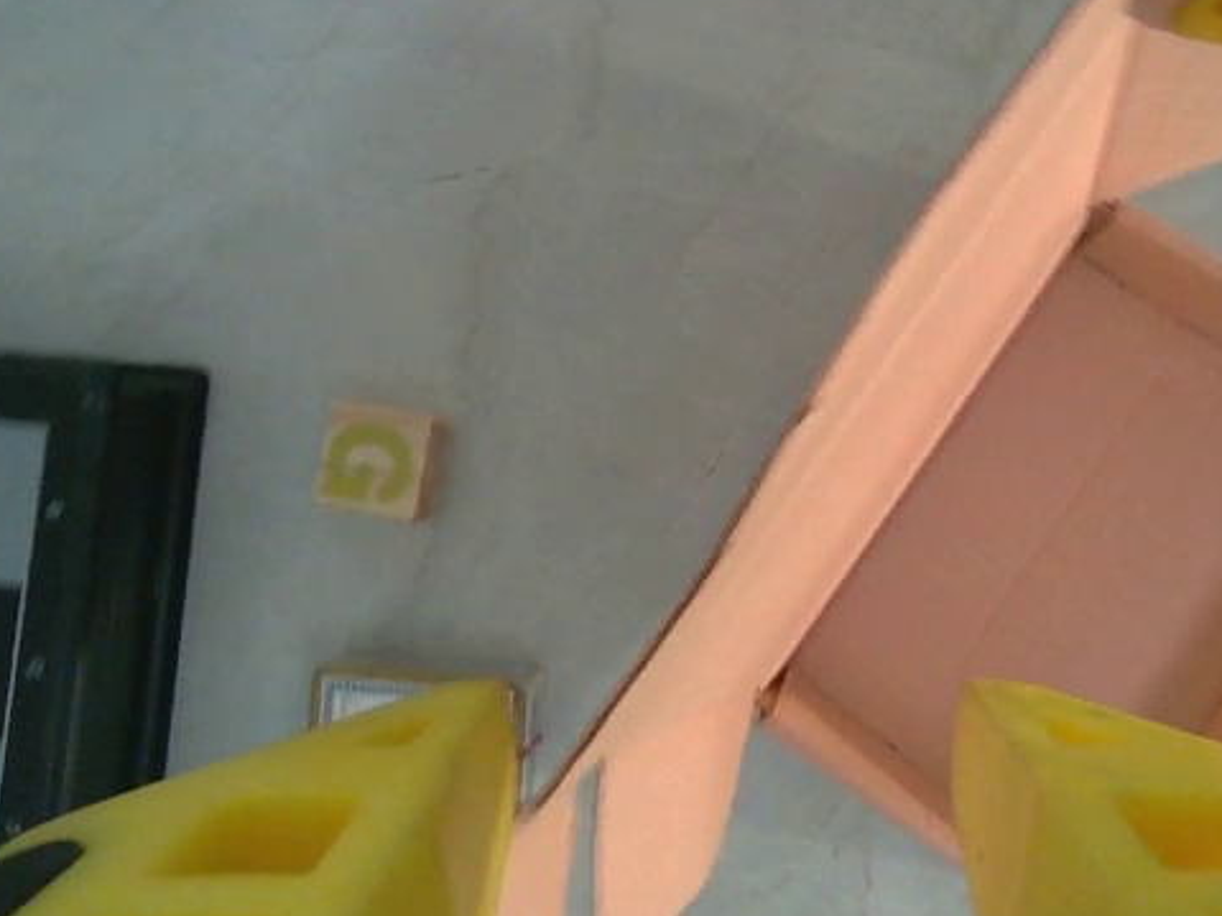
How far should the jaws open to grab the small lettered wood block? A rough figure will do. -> ~3 cm.
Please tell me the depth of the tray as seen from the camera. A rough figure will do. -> ~27 cm.
